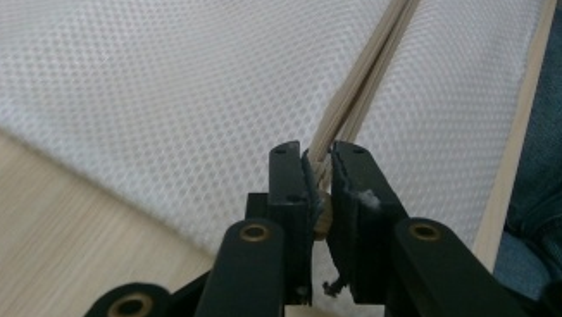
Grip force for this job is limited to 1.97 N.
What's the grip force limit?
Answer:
The grip force limit is 1.97 N.
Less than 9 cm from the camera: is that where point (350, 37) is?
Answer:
Nope
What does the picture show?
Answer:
The picture shows a black gripper holding the end of narrow beige strips over white mesh-like fabric.
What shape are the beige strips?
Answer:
They are long and narrow.
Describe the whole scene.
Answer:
A black gripper has its jaws around the end of some thin beige strips lying on white textured fabric. The fabric rests on a light wood-look surface. Blue denim-like material is visible at the right edge.
